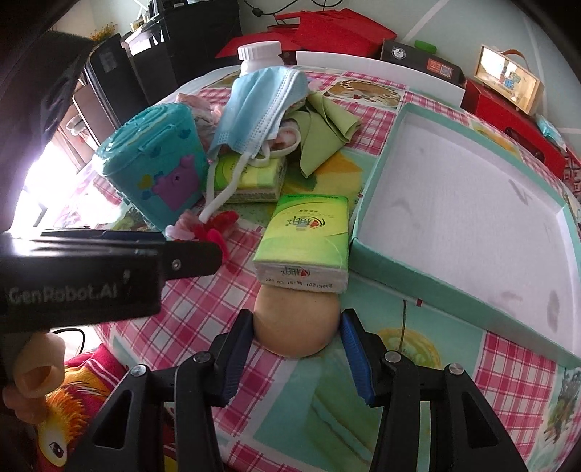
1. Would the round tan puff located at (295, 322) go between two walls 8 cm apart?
yes
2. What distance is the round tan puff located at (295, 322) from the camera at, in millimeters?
Approximately 107 mm.
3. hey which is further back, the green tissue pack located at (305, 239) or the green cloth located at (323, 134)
That would be the green cloth.
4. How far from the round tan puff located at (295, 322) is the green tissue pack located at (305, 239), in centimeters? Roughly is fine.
It comes to 4 cm.
